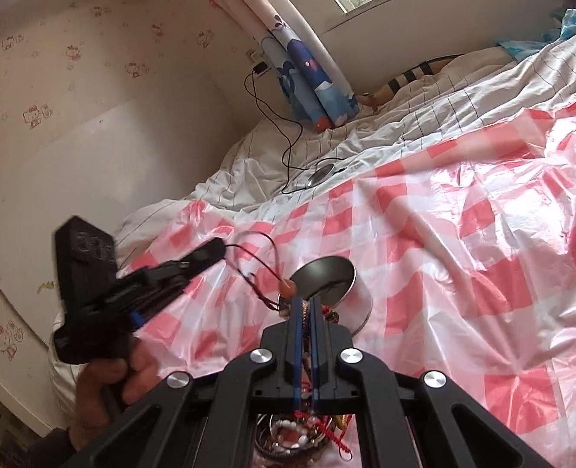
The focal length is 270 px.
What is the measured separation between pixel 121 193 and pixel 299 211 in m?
0.66

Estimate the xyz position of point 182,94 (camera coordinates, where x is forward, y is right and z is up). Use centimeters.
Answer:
(107.9, -51.6, 66.8)

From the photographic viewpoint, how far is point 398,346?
0.681 feet

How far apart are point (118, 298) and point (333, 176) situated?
594 millimetres

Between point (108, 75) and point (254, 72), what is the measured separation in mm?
687

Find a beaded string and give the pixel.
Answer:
(305,317)

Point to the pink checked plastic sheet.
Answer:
[499, 252]

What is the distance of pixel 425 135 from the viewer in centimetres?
58.8

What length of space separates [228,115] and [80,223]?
124.0 cm

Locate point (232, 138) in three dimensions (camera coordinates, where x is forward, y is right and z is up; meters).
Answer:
(1.256, -0.283, 0.478)

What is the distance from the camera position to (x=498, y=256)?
195mm

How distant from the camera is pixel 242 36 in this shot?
1021 mm

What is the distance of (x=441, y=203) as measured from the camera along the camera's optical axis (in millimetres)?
319

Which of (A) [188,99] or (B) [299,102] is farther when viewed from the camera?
(A) [188,99]

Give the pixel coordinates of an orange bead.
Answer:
(289, 286)

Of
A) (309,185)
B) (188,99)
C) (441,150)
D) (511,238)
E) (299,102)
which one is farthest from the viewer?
(188,99)

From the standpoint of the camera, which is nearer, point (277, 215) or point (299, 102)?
point (277, 215)

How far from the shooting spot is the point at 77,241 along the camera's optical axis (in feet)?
0.59

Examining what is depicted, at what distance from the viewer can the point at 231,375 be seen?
69 mm

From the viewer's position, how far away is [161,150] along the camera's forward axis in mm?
959
